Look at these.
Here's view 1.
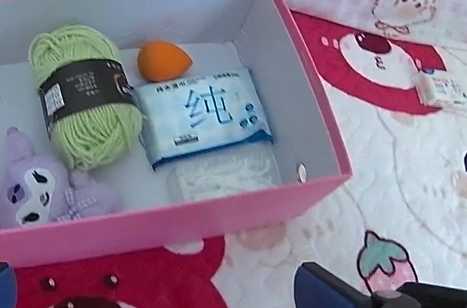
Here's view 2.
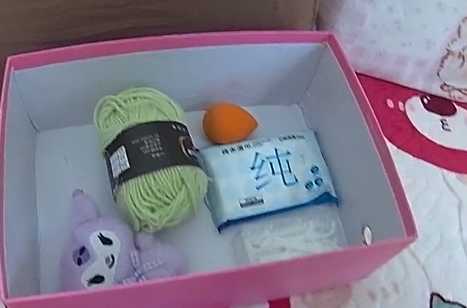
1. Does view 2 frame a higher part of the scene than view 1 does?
yes
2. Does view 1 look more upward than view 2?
no
